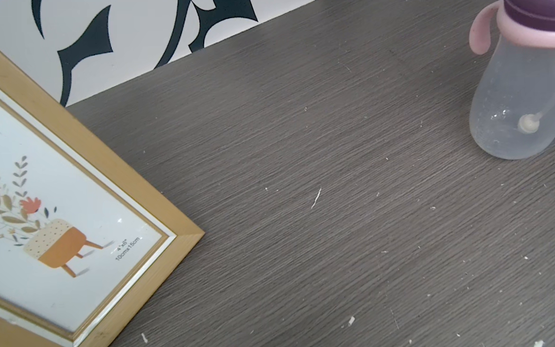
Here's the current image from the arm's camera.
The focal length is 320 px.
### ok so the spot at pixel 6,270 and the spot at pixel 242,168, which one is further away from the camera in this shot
the spot at pixel 242,168

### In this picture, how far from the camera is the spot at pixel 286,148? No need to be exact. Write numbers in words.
thirty-seven centimetres

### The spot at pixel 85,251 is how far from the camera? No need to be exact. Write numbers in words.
twenty-eight centimetres

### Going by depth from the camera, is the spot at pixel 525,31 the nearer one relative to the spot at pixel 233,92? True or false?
true

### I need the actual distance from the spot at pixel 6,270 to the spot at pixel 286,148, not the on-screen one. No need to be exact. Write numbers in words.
twenty-four centimetres

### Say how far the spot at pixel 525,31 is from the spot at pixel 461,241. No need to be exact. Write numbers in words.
fifteen centimetres

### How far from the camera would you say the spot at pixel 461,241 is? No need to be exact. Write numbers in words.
twenty-four centimetres

